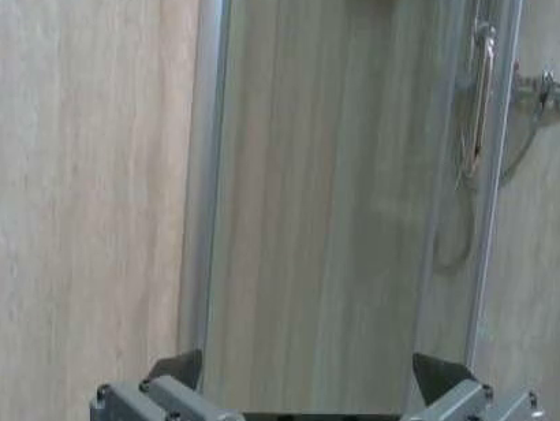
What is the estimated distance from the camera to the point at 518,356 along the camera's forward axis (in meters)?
1.24

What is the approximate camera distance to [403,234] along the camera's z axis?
2.049ft

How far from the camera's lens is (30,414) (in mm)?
497

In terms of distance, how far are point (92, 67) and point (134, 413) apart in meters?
0.46

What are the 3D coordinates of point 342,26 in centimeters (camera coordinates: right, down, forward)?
(9.0, -19.6, 63.7)

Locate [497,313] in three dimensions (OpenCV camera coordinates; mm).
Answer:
(622, 220, 1255)

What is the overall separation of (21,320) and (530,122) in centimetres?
125.6

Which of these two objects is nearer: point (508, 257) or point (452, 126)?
point (452, 126)

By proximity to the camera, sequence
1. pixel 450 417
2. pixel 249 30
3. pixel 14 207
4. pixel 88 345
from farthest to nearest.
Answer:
pixel 249 30, pixel 88 345, pixel 14 207, pixel 450 417

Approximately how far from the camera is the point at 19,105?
44.6cm

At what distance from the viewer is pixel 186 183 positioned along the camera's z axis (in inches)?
27.55

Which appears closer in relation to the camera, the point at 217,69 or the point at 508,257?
the point at 217,69

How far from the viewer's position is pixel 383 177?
0.63 meters

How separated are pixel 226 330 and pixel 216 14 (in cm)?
37.2

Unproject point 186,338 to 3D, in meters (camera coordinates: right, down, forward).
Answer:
(-0.149, 0.154, 0.719)

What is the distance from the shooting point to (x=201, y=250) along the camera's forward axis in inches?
27.93

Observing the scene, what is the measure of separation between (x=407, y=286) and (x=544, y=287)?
812 millimetres

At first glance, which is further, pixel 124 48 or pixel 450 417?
pixel 124 48

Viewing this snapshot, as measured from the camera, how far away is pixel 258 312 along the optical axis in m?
0.70

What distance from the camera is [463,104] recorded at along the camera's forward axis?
1.933ft

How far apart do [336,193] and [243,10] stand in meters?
0.26

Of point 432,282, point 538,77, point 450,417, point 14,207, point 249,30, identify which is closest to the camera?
point 450,417

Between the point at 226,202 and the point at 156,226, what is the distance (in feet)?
0.38
